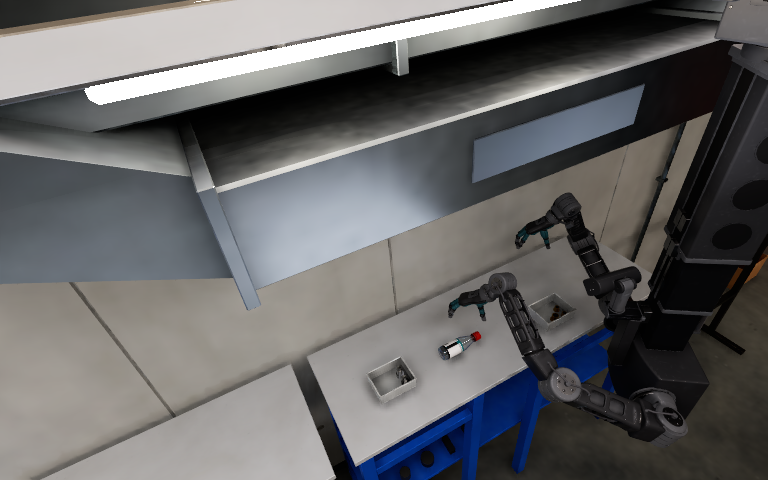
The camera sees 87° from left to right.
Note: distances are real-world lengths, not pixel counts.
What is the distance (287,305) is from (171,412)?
0.62m

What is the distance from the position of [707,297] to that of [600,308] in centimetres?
49.9

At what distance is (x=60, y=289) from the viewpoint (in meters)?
1.16

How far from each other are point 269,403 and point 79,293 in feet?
2.45

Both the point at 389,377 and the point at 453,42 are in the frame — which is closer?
the point at 453,42

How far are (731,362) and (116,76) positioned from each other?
364.5 centimetres

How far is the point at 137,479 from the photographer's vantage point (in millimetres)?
1375

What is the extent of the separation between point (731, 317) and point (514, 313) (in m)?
2.80

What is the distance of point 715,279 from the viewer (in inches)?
43.34

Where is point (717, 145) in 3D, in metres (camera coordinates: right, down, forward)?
(0.778, -0.220, 0.947)

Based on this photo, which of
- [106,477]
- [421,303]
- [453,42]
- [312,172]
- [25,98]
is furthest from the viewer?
[421,303]

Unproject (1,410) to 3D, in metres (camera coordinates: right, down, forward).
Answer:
(-1.192, 0.531, 1.266)

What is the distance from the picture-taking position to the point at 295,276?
5.030 feet

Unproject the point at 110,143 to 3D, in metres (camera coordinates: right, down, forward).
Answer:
(-0.398, -0.141, 0.591)

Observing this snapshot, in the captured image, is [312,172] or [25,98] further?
[312,172]

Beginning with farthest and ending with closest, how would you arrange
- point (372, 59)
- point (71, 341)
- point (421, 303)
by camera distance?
point (421, 303) > point (71, 341) > point (372, 59)

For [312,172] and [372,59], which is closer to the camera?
[312,172]

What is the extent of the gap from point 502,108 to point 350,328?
132.5cm

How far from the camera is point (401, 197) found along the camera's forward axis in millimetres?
723

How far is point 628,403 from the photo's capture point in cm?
121.4

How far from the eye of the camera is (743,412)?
2.48 meters

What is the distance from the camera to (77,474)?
140.7 centimetres

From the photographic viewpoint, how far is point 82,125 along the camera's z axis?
594 millimetres
